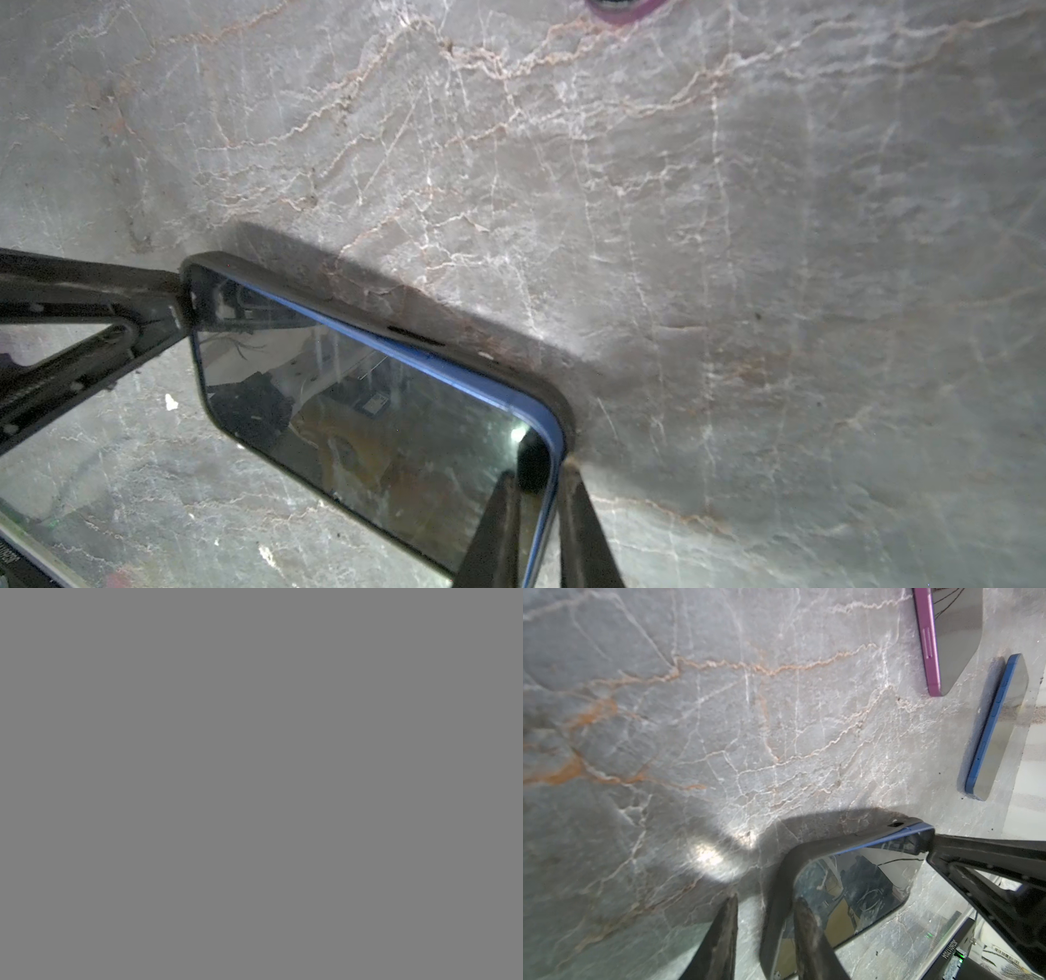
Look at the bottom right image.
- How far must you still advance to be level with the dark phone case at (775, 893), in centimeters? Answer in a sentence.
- Along the gripper's pointing direction, the dark phone case at (775, 893) lies ahead of the fingertips by 1.0 centimeters.
